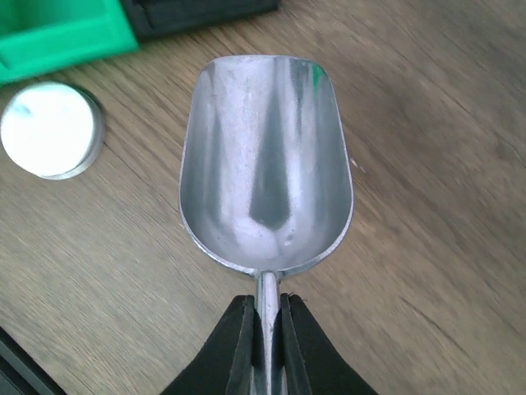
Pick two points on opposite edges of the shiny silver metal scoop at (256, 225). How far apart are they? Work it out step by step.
True span ~ 5.1 cm
Edges: (186, 225), (348, 225)
Apparent span = 348 - 186 = 162 px
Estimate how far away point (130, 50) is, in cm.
26.5
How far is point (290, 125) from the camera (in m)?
0.123
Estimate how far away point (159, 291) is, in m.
0.274
